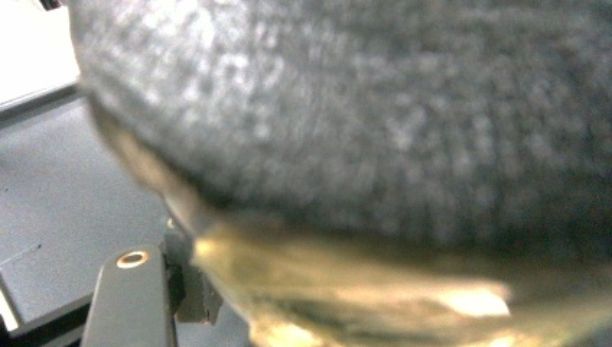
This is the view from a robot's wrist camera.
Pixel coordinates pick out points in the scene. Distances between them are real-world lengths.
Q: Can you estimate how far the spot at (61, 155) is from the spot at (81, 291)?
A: about 8.1 centimetres
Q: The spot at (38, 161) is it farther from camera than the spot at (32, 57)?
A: no
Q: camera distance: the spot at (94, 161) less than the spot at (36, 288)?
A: no
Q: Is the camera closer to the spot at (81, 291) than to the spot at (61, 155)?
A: yes
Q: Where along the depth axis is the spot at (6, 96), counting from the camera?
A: about 19.6 centimetres
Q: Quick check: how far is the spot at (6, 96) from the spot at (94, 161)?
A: about 8.5 centimetres
